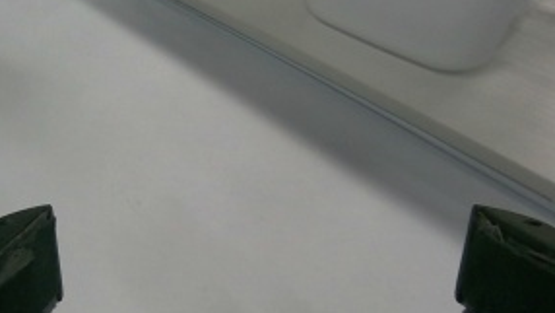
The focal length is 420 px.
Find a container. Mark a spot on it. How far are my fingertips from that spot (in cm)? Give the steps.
Where the fingertips would meet: at (253, 220), depth ≈ 11.2 cm
Container: at (422, 16), depth ≈ 21.3 cm
Forward = object depth - fingertip depth = 21.3 - 11.2 = 10.1 cm
Right of the fingertips ≈ 9.3 cm
Down from the fingertips ≈ -9.7 cm
Straight-line distance = √(forward² + right² + down²) = √(10.1² + 9.3² + (-9.7)²) = 16.8 cm
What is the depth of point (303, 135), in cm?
23.3
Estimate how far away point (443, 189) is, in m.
0.20
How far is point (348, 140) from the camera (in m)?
0.23
